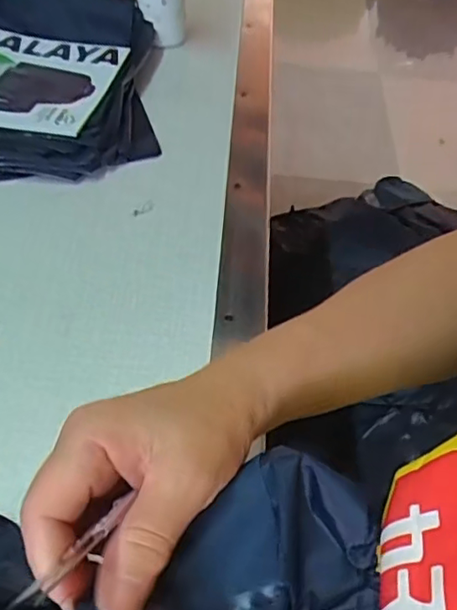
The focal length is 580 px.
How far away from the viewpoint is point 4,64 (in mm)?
778

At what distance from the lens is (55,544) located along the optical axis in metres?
0.201

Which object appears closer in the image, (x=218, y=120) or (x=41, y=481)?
(x=41, y=481)

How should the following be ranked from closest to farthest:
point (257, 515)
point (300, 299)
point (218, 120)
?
point (257, 515) → point (218, 120) → point (300, 299)

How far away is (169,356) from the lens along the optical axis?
52.0 cm

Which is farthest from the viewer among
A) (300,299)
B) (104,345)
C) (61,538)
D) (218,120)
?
(300,299)

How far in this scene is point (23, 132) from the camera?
68.4 centimetres

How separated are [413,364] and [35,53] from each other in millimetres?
706

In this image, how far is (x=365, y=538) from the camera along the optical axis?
0.718ft

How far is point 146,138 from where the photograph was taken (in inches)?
28.07

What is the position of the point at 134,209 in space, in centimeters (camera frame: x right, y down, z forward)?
(-10.1, -10.2, 63.7)

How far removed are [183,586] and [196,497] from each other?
3.5 centimetres

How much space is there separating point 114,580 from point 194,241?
1.442ft

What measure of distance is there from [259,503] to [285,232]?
76.9 centimetres

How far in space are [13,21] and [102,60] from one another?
0.163 m

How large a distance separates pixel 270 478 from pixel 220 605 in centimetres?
5.1

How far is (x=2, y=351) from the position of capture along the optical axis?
1.690 ft

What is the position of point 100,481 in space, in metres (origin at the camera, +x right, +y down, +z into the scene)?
(-0.047, 0.065, 0.213)

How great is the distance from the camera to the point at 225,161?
0.700 metres

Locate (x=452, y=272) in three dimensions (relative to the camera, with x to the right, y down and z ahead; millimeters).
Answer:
(127, -18, 325)

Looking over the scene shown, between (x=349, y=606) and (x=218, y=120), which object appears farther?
(x=218, y=120)

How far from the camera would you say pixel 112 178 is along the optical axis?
666mm
